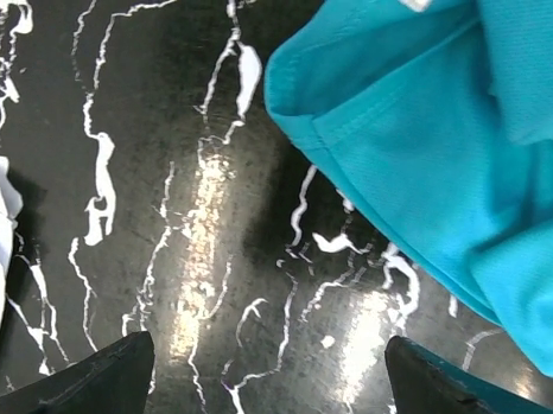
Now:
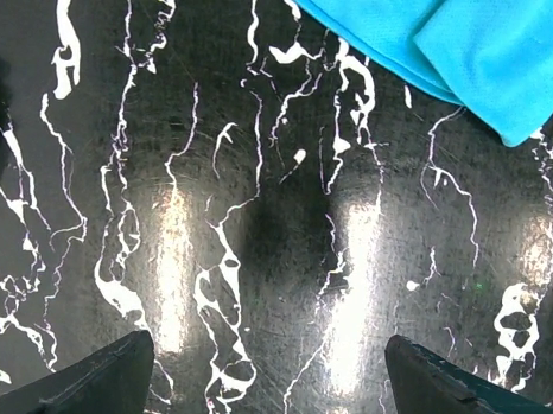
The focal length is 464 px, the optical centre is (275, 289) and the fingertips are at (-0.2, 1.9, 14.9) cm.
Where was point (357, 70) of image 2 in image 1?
[403, 270]
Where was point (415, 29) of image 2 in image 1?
[473, 251]
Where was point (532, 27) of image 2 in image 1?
out of view
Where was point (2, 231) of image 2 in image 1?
[20, 354]
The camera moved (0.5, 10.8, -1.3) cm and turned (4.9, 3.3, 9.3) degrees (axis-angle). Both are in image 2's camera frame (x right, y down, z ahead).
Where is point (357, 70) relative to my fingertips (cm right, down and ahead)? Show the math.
Same point in image 1: (403, 270)
Lens distortion: small
With the camera's turn undone = (403, 270) rotated by (-4.9, -3.3, -9.3) degrees = (373, 292)
Parallax in y = 292 − 70 = 222 px
Pixels from centre = 292 − 289 = 3 px
Depth = (focal length × move down − pixels from centre × move ahead) / parallax = (464 × 10.8 − 3 × (-1.3)) / 222 = (5011.2 − (-3.9)) / 222 = 5015.1 / 222 = 22.6 cm
Right of the camera = (x − centre x) × depth / focal length = (357 − 275) × 22.6 / 464 = 4.0 cm
Down from the camera = (y − centre y) × depth / focal length = (70 − 289) × 22.6 / 464 = -10.7 cm
From the fingertips = (right, down, depth) − fingertips = (4.0, -10.7, 22.6) − (-0.2, 1.9, 14.9) = (4.2, -12.6, 7.7) cm
Is that point where the fingertips would close? no
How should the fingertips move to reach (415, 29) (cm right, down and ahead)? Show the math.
Same point in image 1: (473, 251)
Lens distortion: small
With the camera's turn undone = (473, 251) rotated by (-4.9, -3.3, -9.3) degrees = (436, 263)
Parallax in y = 263 − 29 = 234 px
Pixels from centre = 263 − 289 = -26 px
Depth = (focal length × move down − pixels from centre × move ahead) / parallax = (464 × 10.8 − (-26) × (-1.3)) / 234 = (5011.2 − 33.8) / 234 = 4977.4 / 234 = 21.3 cm
Right of the camera ≈ 6.5 cm
Down from the camera ≈ -12.1 cm
From the fingertips = (right, down, depth) − fingertips = (6.5, -12.1, 21.3) − (-0.2, 1.9, 14.9) = (6.7, -14.0, 6.4) cm
Is that point where the fingertips would close? no
